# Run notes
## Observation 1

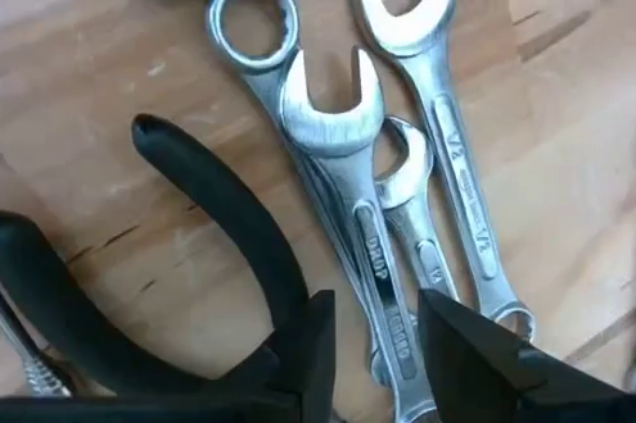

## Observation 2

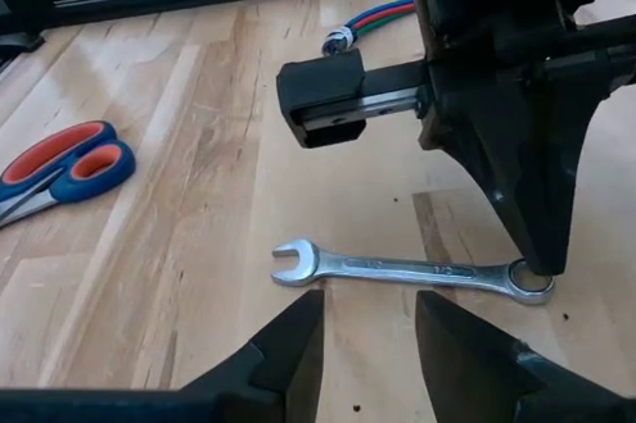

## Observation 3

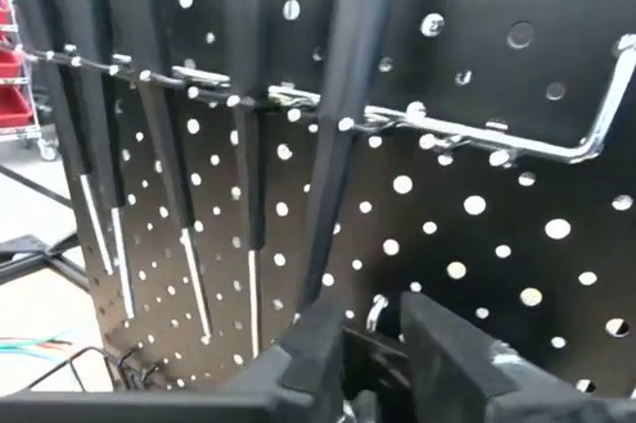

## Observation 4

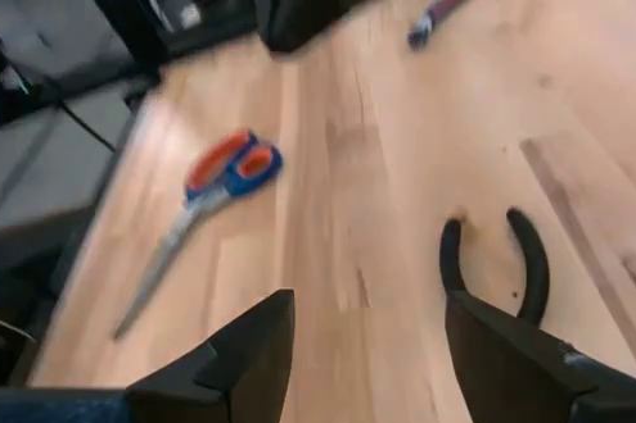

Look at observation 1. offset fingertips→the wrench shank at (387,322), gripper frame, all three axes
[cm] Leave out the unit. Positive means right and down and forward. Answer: 0.5, 1.2, 0.9
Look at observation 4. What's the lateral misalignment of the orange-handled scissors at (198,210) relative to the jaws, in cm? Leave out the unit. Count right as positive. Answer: -12.0
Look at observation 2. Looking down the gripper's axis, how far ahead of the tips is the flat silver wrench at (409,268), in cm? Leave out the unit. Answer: 8.2
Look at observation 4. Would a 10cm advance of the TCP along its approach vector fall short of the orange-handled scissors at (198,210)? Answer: yes
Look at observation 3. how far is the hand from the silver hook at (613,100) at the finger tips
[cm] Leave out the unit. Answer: 8.0
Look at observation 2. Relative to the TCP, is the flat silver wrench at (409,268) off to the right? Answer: yes
